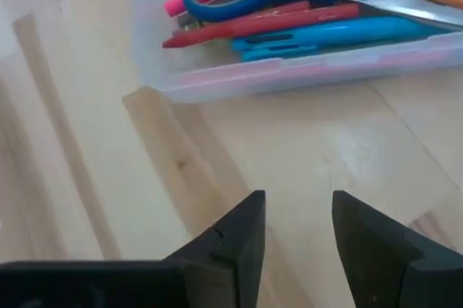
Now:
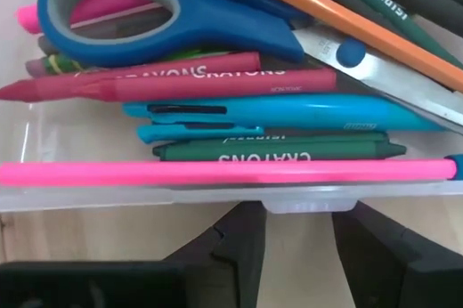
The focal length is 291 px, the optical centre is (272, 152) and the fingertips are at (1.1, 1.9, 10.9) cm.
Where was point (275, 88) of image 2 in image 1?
[320, 17]
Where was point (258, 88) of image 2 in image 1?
[310, 19]
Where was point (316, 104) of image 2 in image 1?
[348, 26]
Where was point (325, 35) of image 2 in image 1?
out of view
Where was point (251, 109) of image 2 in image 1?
[308, 33]
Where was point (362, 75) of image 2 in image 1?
[374, 2]
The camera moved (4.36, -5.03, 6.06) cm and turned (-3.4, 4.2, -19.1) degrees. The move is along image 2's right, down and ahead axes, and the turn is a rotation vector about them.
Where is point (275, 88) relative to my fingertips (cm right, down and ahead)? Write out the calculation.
Same point in image 1: (320, 17)
Lens distortion: small
With the camera's turn undone = (320, 17) rotated by (3.4, -4.2, 19.1) degrees = (344, 18)
Disparity in y = 18 - 88 = -70 px
Pixels from centre = 18 - 152 = -134 px
Depth = (focal length * move down - pixels from centre * move ahead) / disparity = (291 * (-5.03) - (-134) * 6.06) / (-70) = (-1463.73 - (-812.04)) / (-70) = -651.69 / (-70) = 9.3 cm
Right of the camera = (x - centre x) * depth / focal length = (275 - 272) * 9.3 / 291 = 0.1 cm
Down from the camera = (y - centre y) * depth / focal length = (88 - 152) * 9.3 / 291 = -2.0 cm
From the fingertips = (right, down, depth) - fingertips = (0.1, -2.0, 9.3) - (1.1, 1.9, 10.9) = (-1.0, -3.9, -1.6) cm
If I closed now, would that point be between the fingertips? no
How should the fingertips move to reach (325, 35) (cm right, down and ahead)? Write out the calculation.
Same point in image 1: out of view, so can't triangulate
Depth by eye ~ 10.0 cm
Right of the camera = (x - centre x) * depth / focal length = (325 - 272) * 10.0 / 291 = 1.8 cm
Down from the camera = (y - centre y) * depth / focal length = (35 - 152) * 10.0 / 291 = -4.0 cm
From the fingertips = (right, down, depth) - fingertips = (1.8, -4.0, 10.0) - (1.1, 1.9, 10.9) = (0.7, -5.9, -0.9) cm
If I closed now, would that point be between the fingertips? no
